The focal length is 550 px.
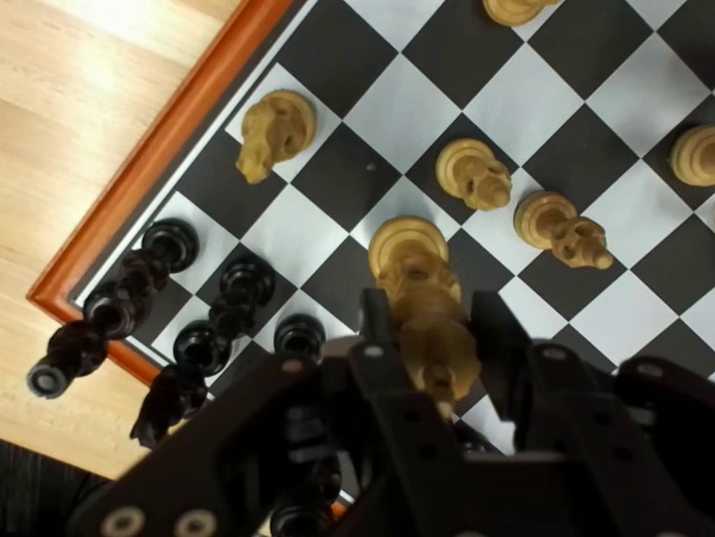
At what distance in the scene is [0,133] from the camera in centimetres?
27.7

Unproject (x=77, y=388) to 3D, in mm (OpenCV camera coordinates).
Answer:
(-171, 73, 327)

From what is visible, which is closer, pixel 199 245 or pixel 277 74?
pixel 277 74

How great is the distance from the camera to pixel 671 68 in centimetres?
25.1

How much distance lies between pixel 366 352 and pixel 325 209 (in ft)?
0.507

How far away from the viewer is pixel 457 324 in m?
0.165

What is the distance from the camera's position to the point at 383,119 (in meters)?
0.258

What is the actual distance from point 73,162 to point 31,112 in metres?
0.031

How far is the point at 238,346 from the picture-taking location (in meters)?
0.297

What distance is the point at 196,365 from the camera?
0.255 metres

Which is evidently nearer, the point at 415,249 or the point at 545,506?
the point at 545,506

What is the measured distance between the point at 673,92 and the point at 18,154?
0.322 m

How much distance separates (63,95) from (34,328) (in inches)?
5.35

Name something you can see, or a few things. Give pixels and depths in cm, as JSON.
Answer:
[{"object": "knight", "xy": [277, 130], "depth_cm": 19.5}, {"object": "chessboard", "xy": [151, 145], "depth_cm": 26.7}]

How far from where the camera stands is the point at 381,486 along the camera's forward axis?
0.088m

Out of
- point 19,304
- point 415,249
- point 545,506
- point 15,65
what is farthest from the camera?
point 19,304

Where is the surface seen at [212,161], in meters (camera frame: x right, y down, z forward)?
(-0.071, -0.052, 0.264)

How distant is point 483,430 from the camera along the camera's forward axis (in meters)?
0.314
